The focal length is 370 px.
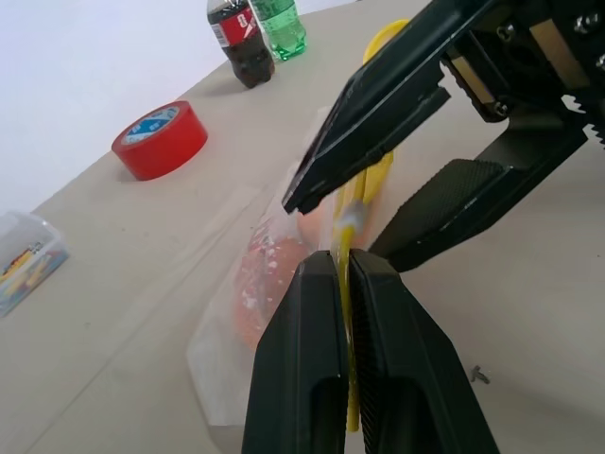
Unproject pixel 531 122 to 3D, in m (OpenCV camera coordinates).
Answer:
(0.072, -0.034, 0.116)

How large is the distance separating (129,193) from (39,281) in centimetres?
13.2

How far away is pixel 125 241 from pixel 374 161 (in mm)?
319

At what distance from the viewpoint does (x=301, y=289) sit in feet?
0.239

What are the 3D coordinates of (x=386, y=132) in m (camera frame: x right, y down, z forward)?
(0.020, -0.024, 0.091)

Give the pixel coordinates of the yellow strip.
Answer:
(349, 312)

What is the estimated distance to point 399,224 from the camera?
0.119m

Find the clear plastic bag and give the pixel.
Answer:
(226, 349)

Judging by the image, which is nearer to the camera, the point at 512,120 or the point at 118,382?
the point at 512,120

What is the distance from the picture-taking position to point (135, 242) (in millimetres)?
343

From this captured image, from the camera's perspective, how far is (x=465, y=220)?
4.07 inches

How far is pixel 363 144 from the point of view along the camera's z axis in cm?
9.0

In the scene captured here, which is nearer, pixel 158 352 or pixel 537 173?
pixel 537 173

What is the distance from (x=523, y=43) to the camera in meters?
0.097

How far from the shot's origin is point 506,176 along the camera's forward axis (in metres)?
0.104

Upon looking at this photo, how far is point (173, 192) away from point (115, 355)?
193 mm

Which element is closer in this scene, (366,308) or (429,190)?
(366,308)

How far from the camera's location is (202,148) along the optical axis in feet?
1.478

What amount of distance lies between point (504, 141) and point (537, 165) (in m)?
0.020
